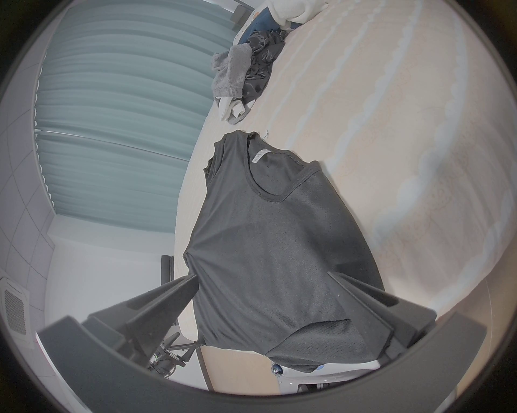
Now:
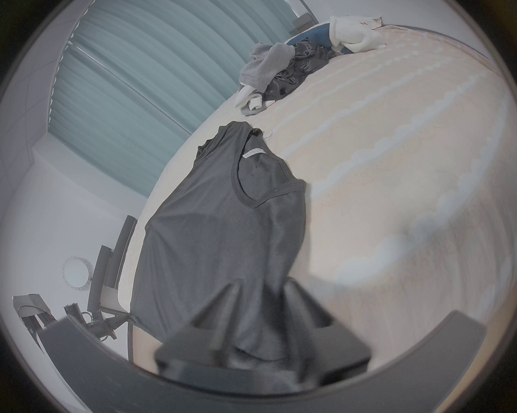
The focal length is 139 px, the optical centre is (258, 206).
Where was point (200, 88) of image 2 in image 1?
[178, 116]
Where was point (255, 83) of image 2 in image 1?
[230, 92]
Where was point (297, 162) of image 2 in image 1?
[302, 148]
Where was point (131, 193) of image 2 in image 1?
[157, 235]
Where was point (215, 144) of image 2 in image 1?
[219, 161]
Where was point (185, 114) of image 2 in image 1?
[175, 145]
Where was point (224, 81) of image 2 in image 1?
[196, 101]
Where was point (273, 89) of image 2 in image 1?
[249, 90]
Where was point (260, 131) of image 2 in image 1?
[256, 134]
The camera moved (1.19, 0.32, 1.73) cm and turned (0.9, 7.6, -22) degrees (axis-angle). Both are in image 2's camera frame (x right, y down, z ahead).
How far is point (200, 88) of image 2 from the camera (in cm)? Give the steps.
Match in image 1: (178, 116)
Lens distortion: too large to triangulate
Depth by eye ≈ 110.3 cm
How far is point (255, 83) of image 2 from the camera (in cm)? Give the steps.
Match in image 1: (230, 92)
Lens distortion: too large to triangulate
Depth by eye ≈ 24.8 cm
